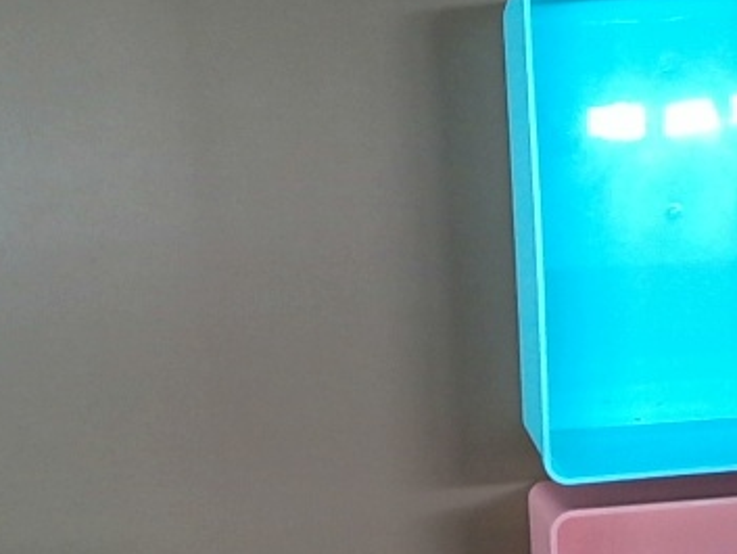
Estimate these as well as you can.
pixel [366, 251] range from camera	57.5 centimetres
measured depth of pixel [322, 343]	57.5 centimetres
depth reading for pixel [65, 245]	56.7 centimetres
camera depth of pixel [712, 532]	58.6 centimetres
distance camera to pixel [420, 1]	57.4 centimetres
